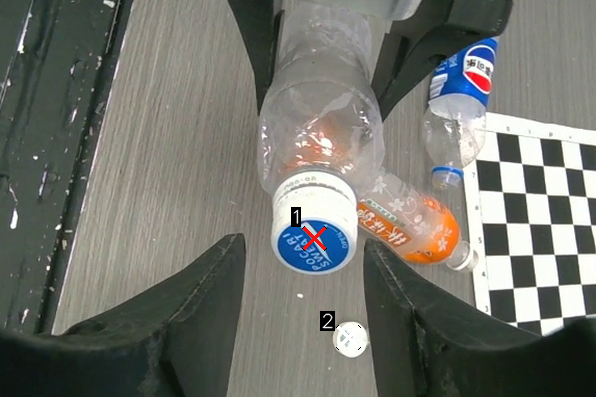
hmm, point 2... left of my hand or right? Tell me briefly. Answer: Right, I think.
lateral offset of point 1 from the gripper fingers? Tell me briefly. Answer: 0.005 m to the right, more or less.
